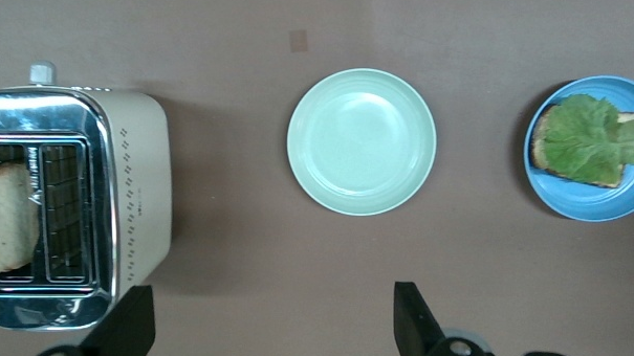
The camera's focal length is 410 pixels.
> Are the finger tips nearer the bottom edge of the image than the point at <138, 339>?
nope
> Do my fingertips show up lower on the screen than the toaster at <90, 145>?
yep
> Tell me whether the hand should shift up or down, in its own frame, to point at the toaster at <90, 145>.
up
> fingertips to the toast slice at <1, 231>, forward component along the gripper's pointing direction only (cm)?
22.1 cm
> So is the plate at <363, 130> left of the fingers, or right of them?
right
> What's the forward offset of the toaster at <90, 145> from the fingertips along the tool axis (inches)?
9.1 in
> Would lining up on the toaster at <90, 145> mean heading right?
nope
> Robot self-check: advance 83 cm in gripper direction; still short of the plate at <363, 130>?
nope
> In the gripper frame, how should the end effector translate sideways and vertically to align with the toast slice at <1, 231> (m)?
left: 0.281 m, down: 0.047 m
